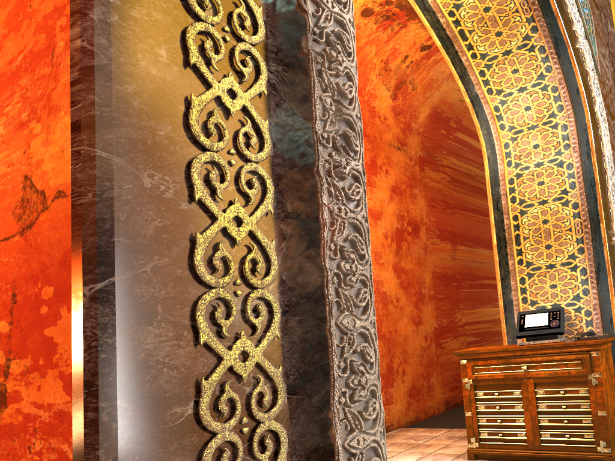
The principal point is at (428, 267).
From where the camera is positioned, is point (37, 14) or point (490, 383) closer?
point (37, 14)

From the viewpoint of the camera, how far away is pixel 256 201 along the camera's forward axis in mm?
1387

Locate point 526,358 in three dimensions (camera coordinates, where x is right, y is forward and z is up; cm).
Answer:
(88, 464, -83)

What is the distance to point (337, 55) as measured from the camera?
1.59 meters

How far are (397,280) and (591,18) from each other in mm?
4030

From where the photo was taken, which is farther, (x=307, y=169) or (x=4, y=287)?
(x=307, y=169)

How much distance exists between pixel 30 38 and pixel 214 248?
0.66 m

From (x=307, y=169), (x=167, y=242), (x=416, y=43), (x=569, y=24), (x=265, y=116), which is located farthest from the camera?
(x=416, y=43)

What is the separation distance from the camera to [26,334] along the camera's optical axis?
1136 mm

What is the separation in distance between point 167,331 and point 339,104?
2.77ft

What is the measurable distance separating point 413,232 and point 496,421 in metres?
3.77

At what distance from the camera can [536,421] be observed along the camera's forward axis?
4.57 meters

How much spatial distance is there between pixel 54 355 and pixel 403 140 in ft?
23.8

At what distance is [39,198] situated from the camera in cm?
114

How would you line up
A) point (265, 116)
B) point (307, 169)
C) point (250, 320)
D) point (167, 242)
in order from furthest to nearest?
point (307, 169) > point (265, 116) > point (250, 320) > point (167, 242)

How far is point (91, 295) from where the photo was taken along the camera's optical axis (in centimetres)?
102

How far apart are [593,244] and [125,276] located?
14.1 ft

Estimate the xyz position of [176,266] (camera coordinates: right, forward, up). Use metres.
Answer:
(-0.58, 1.17, 0.00)

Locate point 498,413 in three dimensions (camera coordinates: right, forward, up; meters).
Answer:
(0.66, 4.81, -1.38)

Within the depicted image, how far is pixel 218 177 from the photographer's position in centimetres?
130

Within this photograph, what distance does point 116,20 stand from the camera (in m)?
1.13

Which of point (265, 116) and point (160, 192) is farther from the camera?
point (265, 116)

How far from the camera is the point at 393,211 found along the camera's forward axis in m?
7.49
